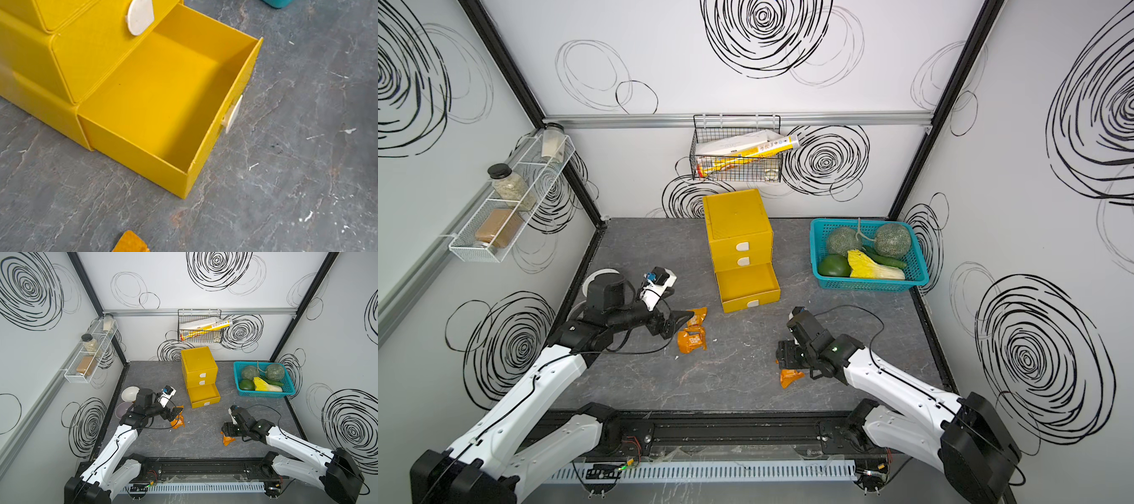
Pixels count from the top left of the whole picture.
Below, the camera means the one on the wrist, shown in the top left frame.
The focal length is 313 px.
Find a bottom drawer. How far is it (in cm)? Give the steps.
Location: (171, 102)
Endpoints: (125, 165), (204, 15)
Apparent size = √((204 - 125)² + (165 - 15)²) = 170 px
True size ≈ 19.4 cm
Distance from the camera = focal length × true size / apparent size = 313 × 19.4 / 170 = 35.7 cm
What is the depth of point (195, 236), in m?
0.302
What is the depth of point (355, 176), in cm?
35.2
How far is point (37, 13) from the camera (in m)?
0.195
